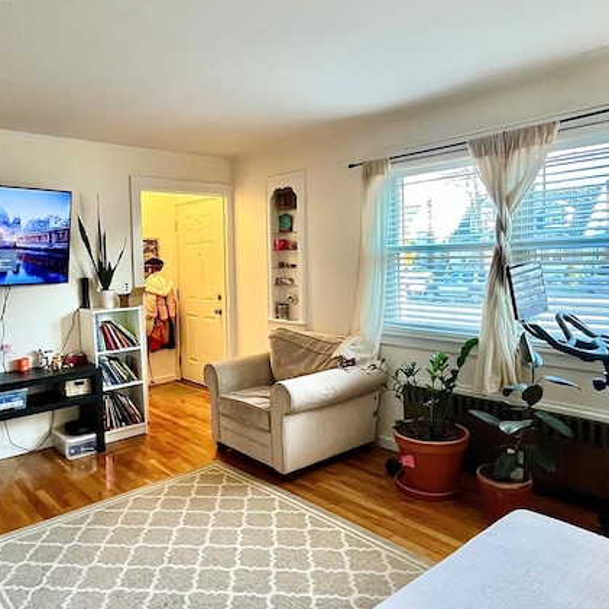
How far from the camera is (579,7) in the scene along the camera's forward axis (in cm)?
235

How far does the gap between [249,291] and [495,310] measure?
96.2 inches

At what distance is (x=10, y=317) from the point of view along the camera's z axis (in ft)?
12.4

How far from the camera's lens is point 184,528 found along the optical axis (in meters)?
2.69

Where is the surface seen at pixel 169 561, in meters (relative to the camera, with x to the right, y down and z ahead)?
(-0.63, 1.21, 2.36)

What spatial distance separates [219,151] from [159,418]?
7.96 feet

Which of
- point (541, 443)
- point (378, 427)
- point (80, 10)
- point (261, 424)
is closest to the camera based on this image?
point (80, 10)

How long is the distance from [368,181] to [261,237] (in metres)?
1.29

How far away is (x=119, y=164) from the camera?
4.40 meters

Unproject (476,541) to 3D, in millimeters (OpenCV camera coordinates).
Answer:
(556, 771, 1709)

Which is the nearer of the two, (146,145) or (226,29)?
(226,29)

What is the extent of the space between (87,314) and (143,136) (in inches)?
55.7

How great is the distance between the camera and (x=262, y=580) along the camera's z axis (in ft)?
7.32

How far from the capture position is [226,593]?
2.13 metres

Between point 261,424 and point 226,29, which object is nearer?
point 226,29

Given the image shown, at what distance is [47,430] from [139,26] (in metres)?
2.99

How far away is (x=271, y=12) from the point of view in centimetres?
220

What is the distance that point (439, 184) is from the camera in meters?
3.67

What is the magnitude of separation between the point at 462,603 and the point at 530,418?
1722mm

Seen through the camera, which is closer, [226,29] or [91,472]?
[226,29]

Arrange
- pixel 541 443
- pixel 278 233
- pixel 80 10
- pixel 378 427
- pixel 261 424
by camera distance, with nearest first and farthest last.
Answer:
pixel 80 10 < pixel 541 443 < pixel 261 424 < pixel 378 427 < pixel 278 233

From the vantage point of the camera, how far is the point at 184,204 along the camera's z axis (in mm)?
5997

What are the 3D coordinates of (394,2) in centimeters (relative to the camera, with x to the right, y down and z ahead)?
(33, -112, 218)
